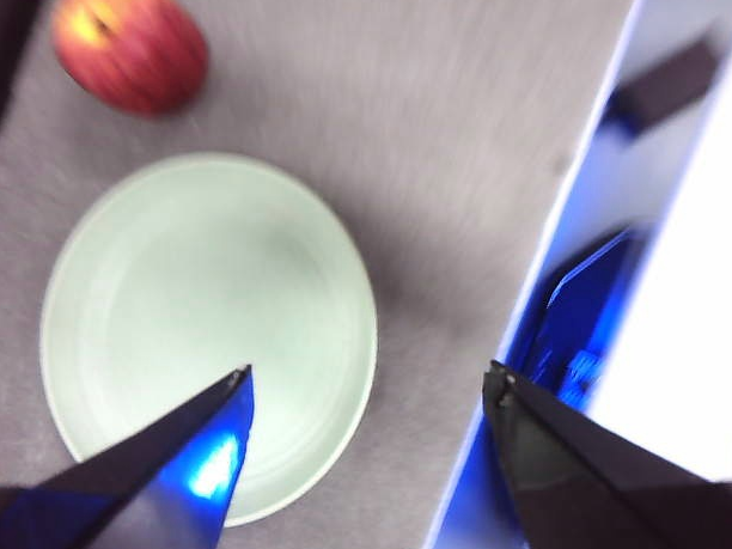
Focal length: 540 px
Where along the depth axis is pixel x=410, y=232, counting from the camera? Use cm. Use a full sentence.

Along the camera's viewing axis, pixel x=410, y=232 is 31.1 cm out.

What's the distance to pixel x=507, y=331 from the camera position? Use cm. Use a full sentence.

Pixel x=507, y=331 sits 29.7 cm from the camera.

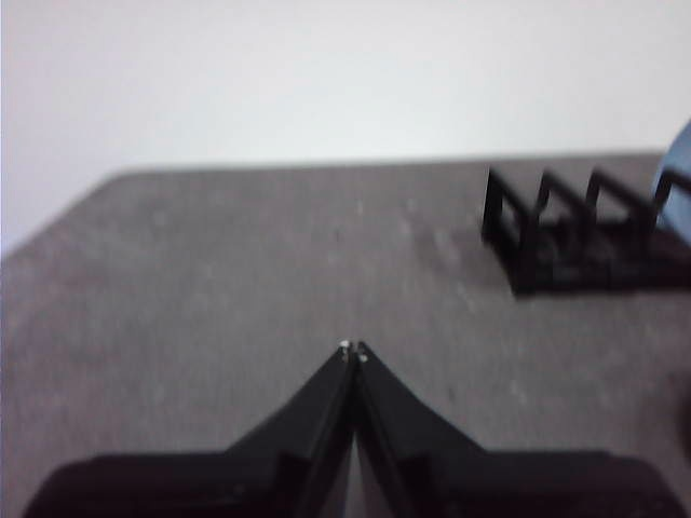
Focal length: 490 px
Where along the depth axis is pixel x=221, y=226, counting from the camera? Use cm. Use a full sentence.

Along the camera's viewing axis, pixel x=221, y=226 is 57.0 cm out.

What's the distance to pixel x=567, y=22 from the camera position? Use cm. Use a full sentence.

Pixel x=567, y=22 sits 69.8 cm from the camera.

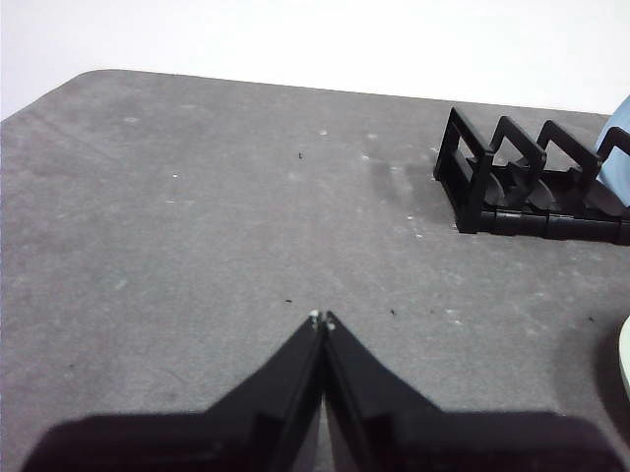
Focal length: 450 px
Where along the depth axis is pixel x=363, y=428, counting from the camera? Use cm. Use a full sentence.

Along the camera's viewing axis, pixel x=363, y=428 is 7.3 cm out.

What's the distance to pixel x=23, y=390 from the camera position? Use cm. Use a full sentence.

Pixel x=23, y=390 sits 23.8 cm from the camera.

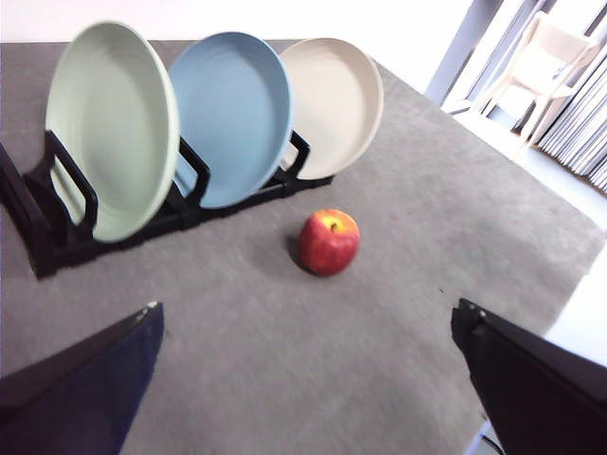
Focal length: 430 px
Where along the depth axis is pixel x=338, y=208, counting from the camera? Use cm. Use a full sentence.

Along the camera's viewing axis, pixel x=338, y=208 is 61.6 cm out.

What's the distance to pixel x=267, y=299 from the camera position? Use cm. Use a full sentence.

Pixel x=267, y=299 sits 45.8 cm from the camera.

